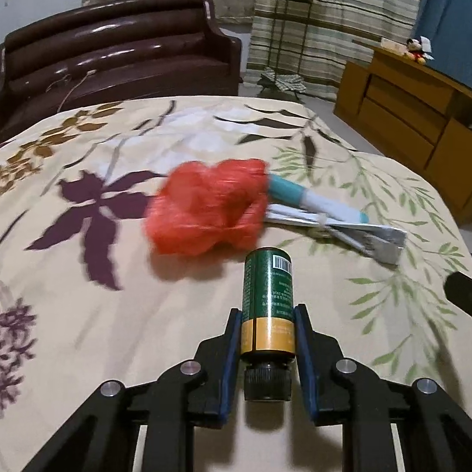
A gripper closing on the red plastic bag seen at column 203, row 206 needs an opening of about 4.9 cm.
